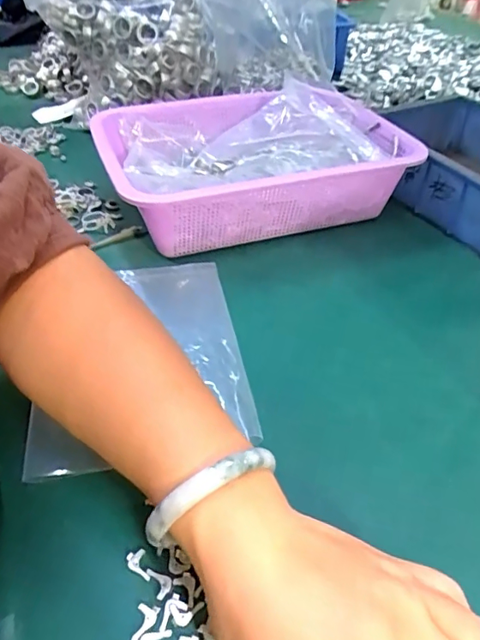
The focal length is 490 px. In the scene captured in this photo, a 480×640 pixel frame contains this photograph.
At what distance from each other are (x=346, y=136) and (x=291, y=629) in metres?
0.44

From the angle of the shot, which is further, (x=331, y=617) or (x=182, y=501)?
(x=182, y=501)

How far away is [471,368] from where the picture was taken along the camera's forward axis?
37.4 cm

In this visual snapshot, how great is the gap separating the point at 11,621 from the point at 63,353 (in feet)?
0.43

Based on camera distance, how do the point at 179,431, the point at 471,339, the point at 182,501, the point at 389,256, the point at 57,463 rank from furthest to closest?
the point at 389,256, the point at 471,339, the point at 57,463, the point at 179,431, the point at 182,501

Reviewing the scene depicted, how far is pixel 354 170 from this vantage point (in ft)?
1.45

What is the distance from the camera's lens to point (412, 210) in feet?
1.78

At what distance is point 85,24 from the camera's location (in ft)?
1.99

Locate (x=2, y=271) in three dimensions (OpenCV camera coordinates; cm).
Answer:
(-11.1, -2.3, 23.1)

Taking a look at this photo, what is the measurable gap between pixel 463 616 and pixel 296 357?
0.22m

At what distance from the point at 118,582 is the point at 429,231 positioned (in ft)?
1.42

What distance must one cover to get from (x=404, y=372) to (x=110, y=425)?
228 millimetres

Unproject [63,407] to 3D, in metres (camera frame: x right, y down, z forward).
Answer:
(-0.090, 0.045, 0.253)

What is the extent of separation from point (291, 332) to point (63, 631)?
25.8 cm

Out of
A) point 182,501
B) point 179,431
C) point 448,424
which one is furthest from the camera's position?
point 448,424

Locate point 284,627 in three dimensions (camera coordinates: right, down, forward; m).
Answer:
(0.016, 0.112, 0.180)

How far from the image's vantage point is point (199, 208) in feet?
1.37

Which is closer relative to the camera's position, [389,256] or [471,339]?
[471,339]

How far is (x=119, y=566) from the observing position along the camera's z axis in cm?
26.1

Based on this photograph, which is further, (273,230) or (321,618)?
(273,230)

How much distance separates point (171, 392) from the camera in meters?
0.24

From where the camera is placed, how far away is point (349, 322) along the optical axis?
408mm

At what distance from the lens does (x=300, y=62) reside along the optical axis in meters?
0.65
